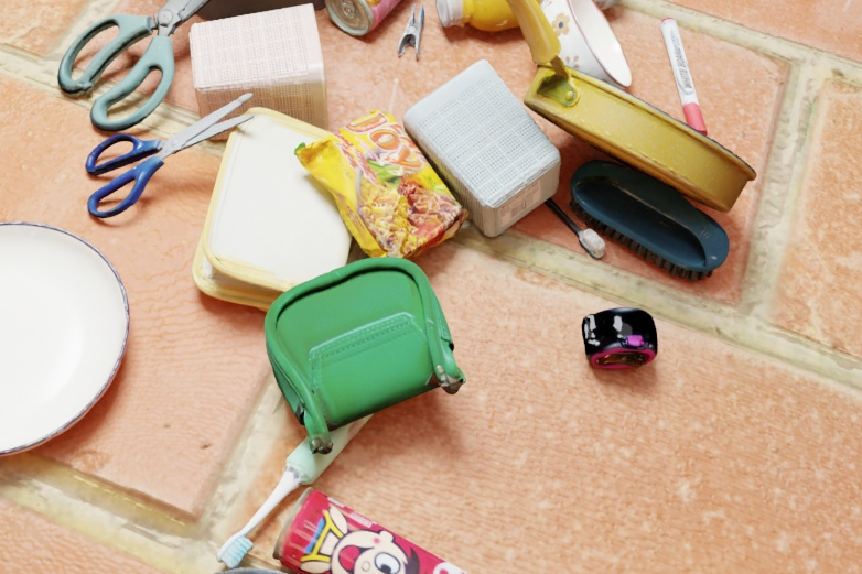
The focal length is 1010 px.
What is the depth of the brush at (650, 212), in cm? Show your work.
Opposite edges: (573, 172), (723, 263)
Actual size parallel to the image plane ≈ 14.7 cm
Size in pixels = √((723 - 573)² + (263 - 172)²) = 175 px
Depth = focal length · actual size / size in pixels = 1010 · 14.7 / 175 = 84.8 cm
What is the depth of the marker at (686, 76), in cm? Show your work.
Opposite edges: (666, 17), (697, 131)
Actual size parallel to the image plane ≈ 11.4 cm
Size in pixels = √((697 - 666)² + (131 - 17)²) = 118 px
Depth = focal length · actual size / size in pixels = 1010 · 11.4 / 118 = 97.6 cm
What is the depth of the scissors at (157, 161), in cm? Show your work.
Opposite edges: (89, 212), (252, 93)
Actual size parallel to the image plane ≈ 16.7 cm
Size in pixels = √((252 - 89)² + (212 - 93)²) = 202 px
Depth = focal length · actual size / size in pixels = 1010 · 16.7 / 202 = 83.5 cm
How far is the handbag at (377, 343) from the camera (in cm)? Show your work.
Opposite edges: (278, 385), (441, 308)
Actual size parallel to the image plane ≈ 13.1 cm
Size in pixels = √((441 - 278)² + (385 - 308)²) = 180 px
Depth = focal length · actual size / size in pixels = 1010 · 13.1 / 180 = 73.5 cm
